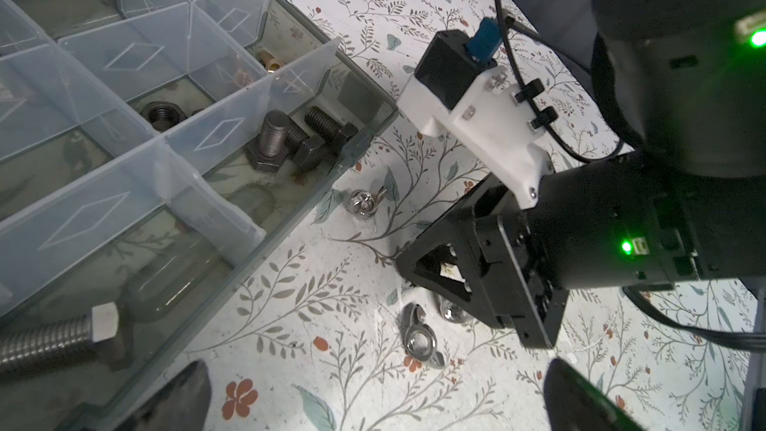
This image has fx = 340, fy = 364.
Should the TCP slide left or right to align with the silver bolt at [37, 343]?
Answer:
Left!
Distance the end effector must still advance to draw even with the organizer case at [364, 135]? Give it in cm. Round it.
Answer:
It's 15 cm.
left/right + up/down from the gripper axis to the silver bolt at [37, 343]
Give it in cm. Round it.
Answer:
Move 13 cm left and 2 cm down.
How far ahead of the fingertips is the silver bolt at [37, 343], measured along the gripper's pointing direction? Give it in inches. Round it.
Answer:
1 in more.
